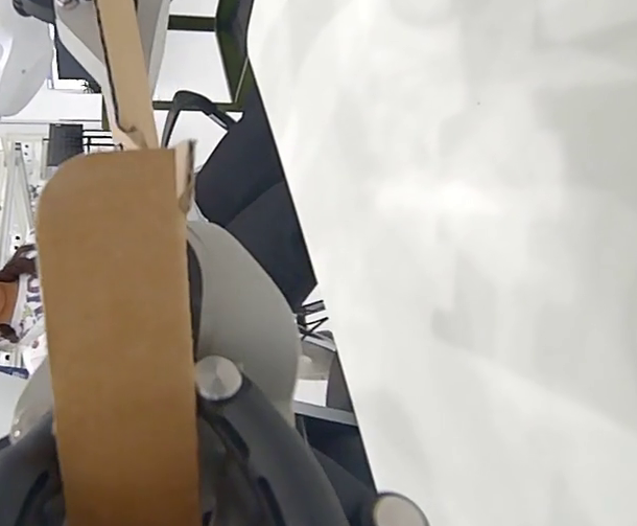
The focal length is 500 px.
Work out which of point x=54, y=486 and point x=589, y=517 is closer to the camera. Answer in a sentence. -> Of point x=54, y=486 and point x=589, y=517, the shallower in depth is point x=54, y=486.
How far are point x=72, y=433 and point x=54, y=486 from each other? I need it in mm. Answer in a sentence. -> The Euclidean distance from point x=72, y=433 to point x=54, y=486 measures 9 mm.
Taking 180 mm as the threshold, is point x=197, y=505 beyond it from the camera? -> no
If I'm looking through this camera, how far away is point x=72, y=433? I need it in mm. Answer in a sentence. -> Looking through the camera, point x=72, y=433 is about 73 mm away.
Which one is deeper in the image, point x=61, y=152 or point x=577, y=257? Answer in a sentence. -> Of point x=577, y=257 and point x=61, y=152, the more remote from the camera is point x=61, y=152.
Estimate, in the real 3D scene, the distance from point x=197, y=505 to point x=577, y=257. I need it in mm. Answer in a sentence. -> Point x=577, y=257 lies at a distance from point x=197, y=505 of about 214 mm.
What's the camera depth reading for point x=214, y=413? I need it in mm. Answer in a sentence. -> Relative to the camera, point x=214, y=413 sits at a depth of 85 mm.
Now find how far point x=214, y=413 is from point x=589, y=517. I need it in mm. Answer in a sentence. -> The straight-line distance between point x=589, y=517 and point x=214, y=413 is 228 mm.
